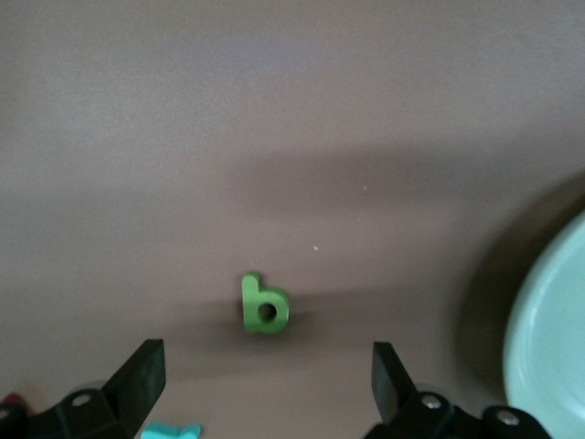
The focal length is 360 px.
(1) What is the depth value of the surface at x=104, y=333?
Solution: Looking through the camera, the surface at x=104, y=333 is about 19.7 cm away.
(2) Tell me whether the surface at x=210, y=422 is closer to the camera than the surface at x=239, y=202. Write 1 for yes and 0 for no.
Solution: 0
(3) how far away is the surface at x=370, y=92 from the camera in this shot
Solution: In this image, the depth of the surface at x=370, y=92 is roughly 16.7 cm.
